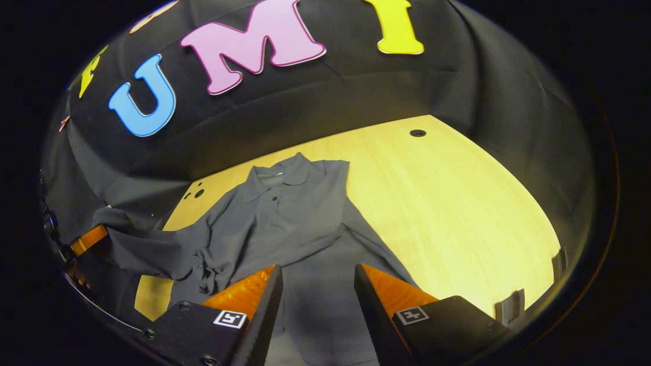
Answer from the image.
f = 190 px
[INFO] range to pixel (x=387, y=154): 49 cm
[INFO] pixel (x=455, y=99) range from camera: 51 cm
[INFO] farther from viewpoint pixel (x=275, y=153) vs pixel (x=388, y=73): pixel (x=275, y=153)
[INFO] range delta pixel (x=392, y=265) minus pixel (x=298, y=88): -24 cm
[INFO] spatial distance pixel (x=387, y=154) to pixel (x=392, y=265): 34 cm
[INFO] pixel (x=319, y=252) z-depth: 30 cm
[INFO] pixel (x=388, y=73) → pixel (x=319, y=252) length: 59 cm
